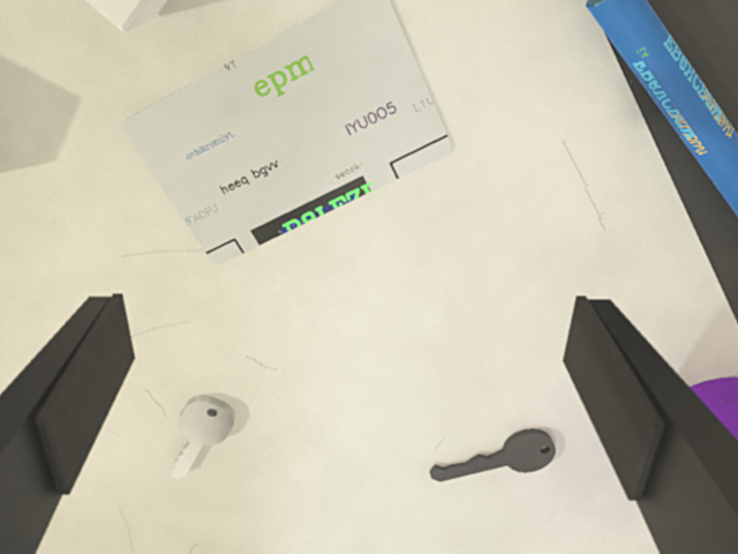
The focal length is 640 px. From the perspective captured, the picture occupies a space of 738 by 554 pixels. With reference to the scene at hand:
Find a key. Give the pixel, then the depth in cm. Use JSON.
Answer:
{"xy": [202, 428], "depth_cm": 24.0}

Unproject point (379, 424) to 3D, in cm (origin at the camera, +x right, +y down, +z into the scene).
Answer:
(0.4, 5.7, 24.9)

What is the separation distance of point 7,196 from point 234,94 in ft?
0.262

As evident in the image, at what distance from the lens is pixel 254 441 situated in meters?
0.249

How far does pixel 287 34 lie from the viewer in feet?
0.592

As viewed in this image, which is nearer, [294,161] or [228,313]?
[294,161]

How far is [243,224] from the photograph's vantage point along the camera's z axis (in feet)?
0.676

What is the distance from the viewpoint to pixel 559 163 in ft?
0.674

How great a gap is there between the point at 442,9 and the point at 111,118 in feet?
0.332

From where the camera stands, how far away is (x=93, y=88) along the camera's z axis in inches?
7.25

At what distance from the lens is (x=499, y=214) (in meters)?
0.212

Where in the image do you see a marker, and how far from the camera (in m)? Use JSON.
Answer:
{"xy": [700, 124], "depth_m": 0.190}

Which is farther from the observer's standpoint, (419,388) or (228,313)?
(419,388)

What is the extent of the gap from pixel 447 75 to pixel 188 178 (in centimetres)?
8.4

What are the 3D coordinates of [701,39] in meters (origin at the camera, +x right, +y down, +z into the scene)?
(0.096, -0.069, 0.191)

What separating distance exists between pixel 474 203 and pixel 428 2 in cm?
6.3

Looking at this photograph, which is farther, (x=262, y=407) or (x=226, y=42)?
(x=262, y=407)

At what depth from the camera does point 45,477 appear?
9.4 cm

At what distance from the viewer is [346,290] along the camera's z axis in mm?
221
